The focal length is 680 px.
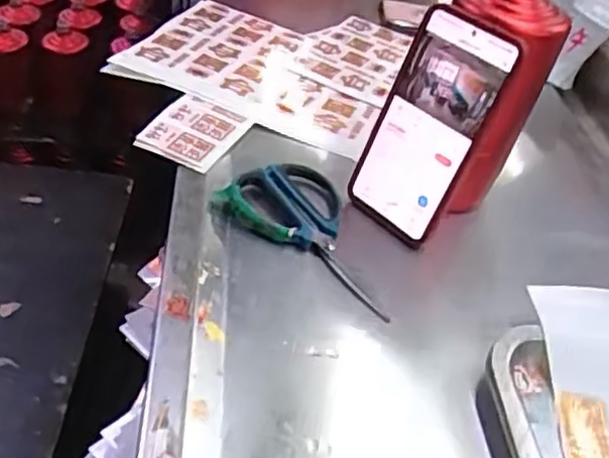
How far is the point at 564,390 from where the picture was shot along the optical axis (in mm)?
447

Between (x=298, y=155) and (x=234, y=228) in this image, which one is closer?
(x=234, y=228)

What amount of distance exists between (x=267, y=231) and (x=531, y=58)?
222mm

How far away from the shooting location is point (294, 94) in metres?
0.691

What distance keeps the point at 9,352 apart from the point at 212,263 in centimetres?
49.6

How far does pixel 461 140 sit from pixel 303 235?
0.437 ft

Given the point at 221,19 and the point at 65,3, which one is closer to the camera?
the point at 221,19

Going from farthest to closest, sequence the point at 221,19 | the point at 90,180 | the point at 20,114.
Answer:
the point at 20,114 > the point at 90,180 > the point at 221,19

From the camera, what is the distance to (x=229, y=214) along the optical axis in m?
0.523

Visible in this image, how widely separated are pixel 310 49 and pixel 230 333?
0.433m

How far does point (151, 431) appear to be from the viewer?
0.368m

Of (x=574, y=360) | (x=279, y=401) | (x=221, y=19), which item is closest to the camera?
(x=279, y=401)

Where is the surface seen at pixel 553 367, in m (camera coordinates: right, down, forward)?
(0.157, 0.088, 0.454)

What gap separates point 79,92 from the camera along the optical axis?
1173mm

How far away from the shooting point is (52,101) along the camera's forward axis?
3.909 feet

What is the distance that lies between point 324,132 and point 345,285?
0.209 metres

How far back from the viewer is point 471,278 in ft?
1.728

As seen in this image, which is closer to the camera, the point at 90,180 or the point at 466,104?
the point at 466,104

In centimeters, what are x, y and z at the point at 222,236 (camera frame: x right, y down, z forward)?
(-6.2, 0.6, 50.6)

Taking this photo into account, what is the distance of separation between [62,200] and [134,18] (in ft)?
1.251

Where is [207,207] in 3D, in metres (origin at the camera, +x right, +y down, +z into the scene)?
(-0.076, -0.017, 0.528)

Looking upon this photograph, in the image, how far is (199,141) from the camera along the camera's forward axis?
584 mm

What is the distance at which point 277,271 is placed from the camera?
1.620ft
